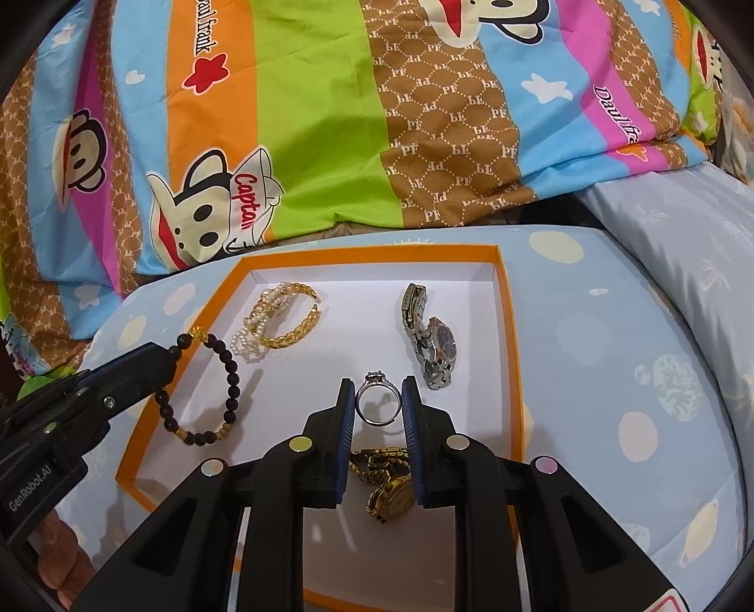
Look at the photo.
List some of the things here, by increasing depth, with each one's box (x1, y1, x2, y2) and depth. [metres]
white orange box: [116, 245, 524, 612], 0.095 m
gold wristwatch: [349, 447, 415, 523], 0.115 m
silver wristwatch: [401, 283, 457, 390], 0.152 m
white pearl bracelet: [231, 282, 295, 362], 0.191 m
gold bracelet: [260, 283, 321, 349], 0.193 m

